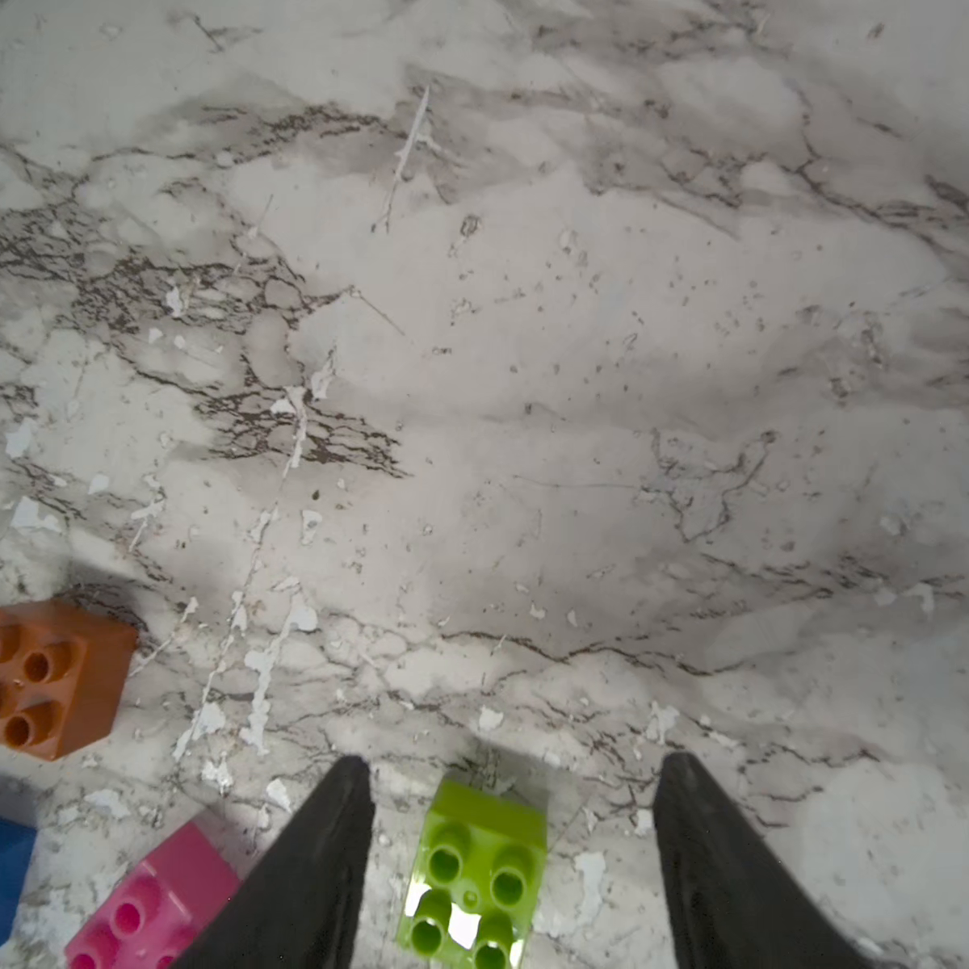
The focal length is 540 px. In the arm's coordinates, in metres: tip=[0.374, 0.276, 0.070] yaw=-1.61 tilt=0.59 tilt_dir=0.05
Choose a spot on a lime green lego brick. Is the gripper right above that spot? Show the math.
Lime green lego brick: at (472, 896)
Spot straight below the gripper: (516, 700)
Gap right in the picture ≈ -0.011 m
Gap up in the picture ≈ -0.037 m
Picture right, in the arm's axes = (cos(yaw), sin(yaw)) = (cos(-1.61), sin(-1.61)) = (-0.039, -0.999)
Picture up, in the arm's axes = (-sin(yaw), cos(yaw)) = (0.999, -0.039)
Move = gap right × picture right + gap up × picture up = -0.011 × (-0.039, -0.999) + (-0.037) × (0.999, -0.039) = (-0.037, 0.012) m
New position = tip + move = (0.374, 0.276) + (-0.037, 0.012) = (0.337, 0.288) m
Distance to move = √((-0.037)² + 0.012²) = 0.039 m
Lined up (within 0.02 m)? 0.039 ≥ 0.02, so no
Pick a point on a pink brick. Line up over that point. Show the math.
Pink brick: at (176, 890)
Spot straight below the gripper: (516, 700)
Gap right in the picture ≈ -0.088 m
Gap up in the picture ≈ -0.042 m
Picture right, in the arm's axes = (cos(yaw), sin(yaw)) = (cos(-1.61), sin(-1.61)) = (-0.039, -0.999)
Picture up, in the arm's axes = (-sin(yaw), cos(yaw)) = (0.999, -0.039)
Move = gap right × picture right + gap up × picture up = -0.088 × (-0.039, -0.999) + (-0.042) × (0.999, -0.039) = (-0.039, 0.090) m
New position = tip + move = (0.374, 0.276) + (-0.039, 0.090) = (0.335, 0.366) m
Distance to move = √((-0.039)² + 0.090²) = 0.098 m
Lined up to begin with (within 0.02 m)? 0.098 ≥ 0.02, so no
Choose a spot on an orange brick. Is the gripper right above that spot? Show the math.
Orange brick: at (36, 701)
Spot straight below the gripper: (516, 700)
Gap right in the picture ≈ -0.130 m
Gap up in the picture ≈ 0.001 m
Picture right, in the arm's axes = (cos(yaw), sin(yaw)) = (cos(-1.61), sin(-1.61)) = (-0.039, -0.999)
Picture up, in the arm's axes = (-sin(yaw), cos(yaw)) = (0.999, -0.039)
Move = gap right × picture right + gap up × picture up = -0.130 × (-0.039, -0.999) + 0.001 × (0.999, -0.039) = (0.006, 0.130) m
New position = tip + move = (0.374, 0.276) + (0.006, 0.130) = (0.380, 0.406) m
Distance to move = √(0.006² + 0.130²) = 0.130 m
Lined up (within 0.02 m)? 0.130 ≥ 0.02, so no
